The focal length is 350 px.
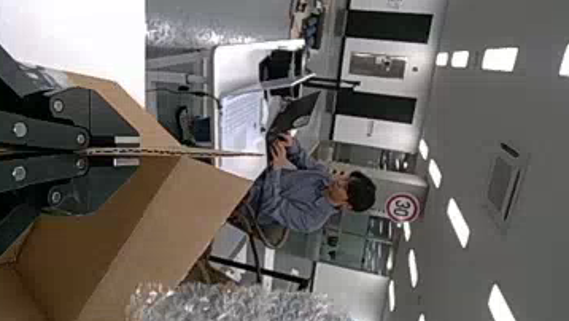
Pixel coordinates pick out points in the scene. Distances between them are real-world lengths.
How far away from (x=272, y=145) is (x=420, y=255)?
6.74 metres

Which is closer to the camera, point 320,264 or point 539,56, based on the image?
point 539,56

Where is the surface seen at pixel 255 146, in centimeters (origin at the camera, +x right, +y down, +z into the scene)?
(-12.7, -5.9, 146.8)

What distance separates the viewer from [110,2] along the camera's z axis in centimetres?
45.0

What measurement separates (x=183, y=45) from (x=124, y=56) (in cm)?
183.6

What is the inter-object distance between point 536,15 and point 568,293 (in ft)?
9.37

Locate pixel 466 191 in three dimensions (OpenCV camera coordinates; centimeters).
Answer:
(265.4, 45.1, 507.6)

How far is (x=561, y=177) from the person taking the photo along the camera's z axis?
2.78m

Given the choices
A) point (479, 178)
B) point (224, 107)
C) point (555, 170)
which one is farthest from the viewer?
point (479, 178)

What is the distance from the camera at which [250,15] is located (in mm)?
3046

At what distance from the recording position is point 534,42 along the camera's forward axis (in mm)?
3608

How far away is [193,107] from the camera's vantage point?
88.97 inches

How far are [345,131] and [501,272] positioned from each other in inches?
267.74

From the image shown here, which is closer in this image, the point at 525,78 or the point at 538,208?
the point at 538,208

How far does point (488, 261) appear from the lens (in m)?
3.93

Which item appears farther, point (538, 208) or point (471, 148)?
point (471, 148)

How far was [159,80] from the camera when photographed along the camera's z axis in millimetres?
1157

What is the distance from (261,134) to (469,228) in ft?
13.87

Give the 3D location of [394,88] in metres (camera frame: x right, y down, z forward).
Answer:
(2.975, -1.963, 9.297)

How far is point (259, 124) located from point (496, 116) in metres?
3.99

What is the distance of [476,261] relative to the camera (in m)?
4.28

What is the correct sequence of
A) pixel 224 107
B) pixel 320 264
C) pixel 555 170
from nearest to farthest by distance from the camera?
pixel 224 107 < pixel 555 170 < pixel 320 264

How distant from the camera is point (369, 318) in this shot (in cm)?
1051.9
